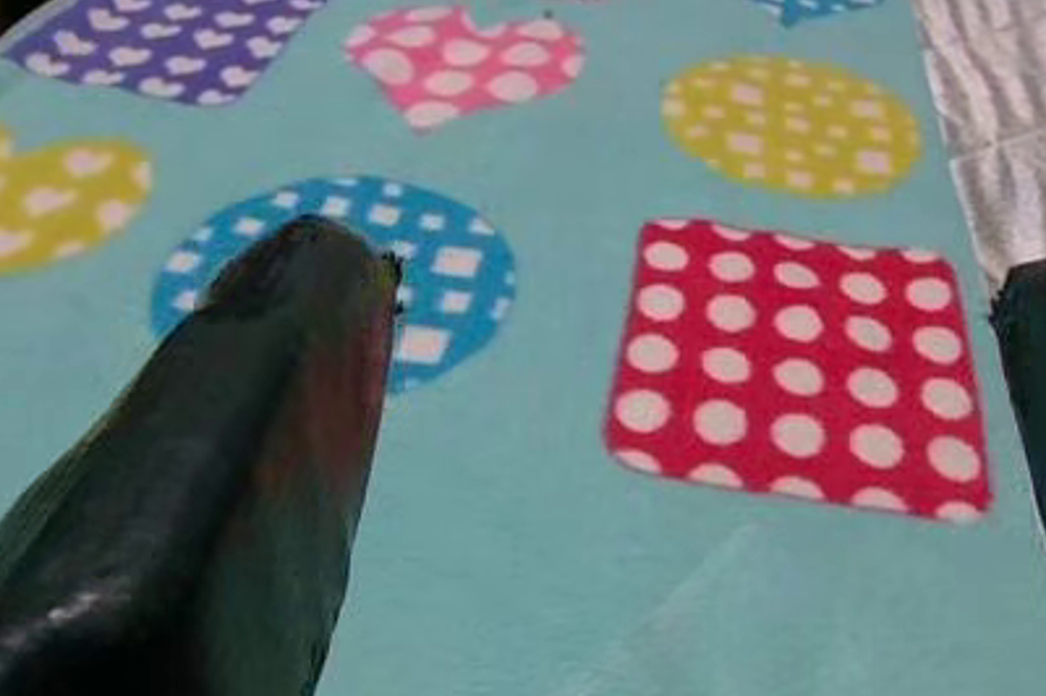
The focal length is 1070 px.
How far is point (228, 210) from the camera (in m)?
0.443
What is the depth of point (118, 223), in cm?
42.7
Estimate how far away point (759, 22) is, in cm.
64.2
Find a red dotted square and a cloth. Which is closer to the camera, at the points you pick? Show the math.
Red dotted square: at (788, 365), depth ≈ 40.7 cm
Cloth: at (550, 17), depth ≈ 61.5 cm
Depths: 40.7 < 61.5
Closer: red dotted square
